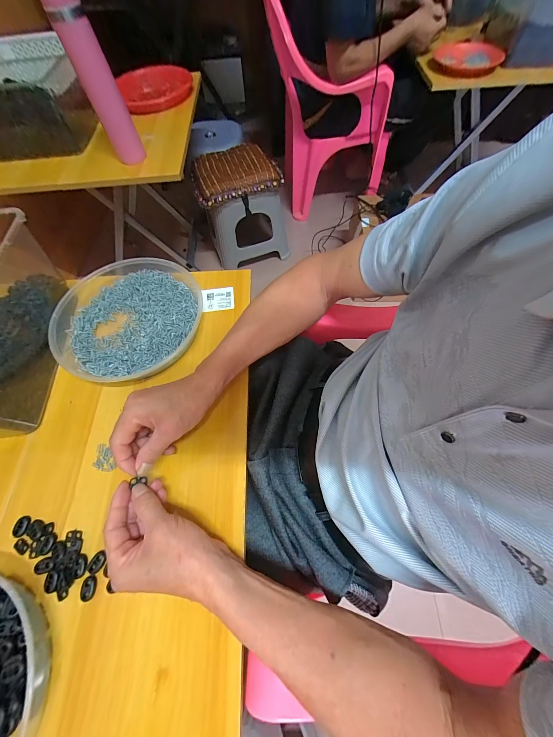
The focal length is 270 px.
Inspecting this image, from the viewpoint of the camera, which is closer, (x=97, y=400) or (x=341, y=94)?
(x=97, y=400)

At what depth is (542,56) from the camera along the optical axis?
30.91 inches

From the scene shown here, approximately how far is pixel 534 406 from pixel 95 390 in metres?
0.480

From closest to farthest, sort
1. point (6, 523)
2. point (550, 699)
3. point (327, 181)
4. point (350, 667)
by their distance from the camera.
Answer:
point (550, 699)
point (350, 667)
point (6, 523)
point (327, 181)

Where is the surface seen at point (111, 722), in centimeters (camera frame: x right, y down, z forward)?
(-15.0, 32.1, 24.4)

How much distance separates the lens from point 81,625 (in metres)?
0.279

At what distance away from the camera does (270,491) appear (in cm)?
32.9

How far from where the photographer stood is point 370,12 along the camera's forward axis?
891 millimetres

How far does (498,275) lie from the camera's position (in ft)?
0.674

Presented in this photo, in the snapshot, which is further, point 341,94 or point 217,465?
point 341,94

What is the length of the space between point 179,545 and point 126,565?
0.047 metres

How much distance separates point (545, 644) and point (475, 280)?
24.8cm

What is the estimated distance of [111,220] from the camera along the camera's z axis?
0.942 metres

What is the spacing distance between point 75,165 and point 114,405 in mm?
729

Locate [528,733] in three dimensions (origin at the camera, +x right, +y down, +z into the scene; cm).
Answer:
(15.1, 21.9, 16.1)

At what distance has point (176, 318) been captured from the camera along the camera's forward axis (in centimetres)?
43.3

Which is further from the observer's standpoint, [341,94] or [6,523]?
[341,94]

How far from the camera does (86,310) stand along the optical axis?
449 millimetres

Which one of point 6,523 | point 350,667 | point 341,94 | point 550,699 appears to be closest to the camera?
point 550,699

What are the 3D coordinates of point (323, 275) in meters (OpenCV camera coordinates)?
(0.063, -0.123, 0.357)

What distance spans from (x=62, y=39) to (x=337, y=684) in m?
0.989

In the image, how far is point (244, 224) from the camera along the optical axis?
3.286ft

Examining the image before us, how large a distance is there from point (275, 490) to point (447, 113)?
1.591m
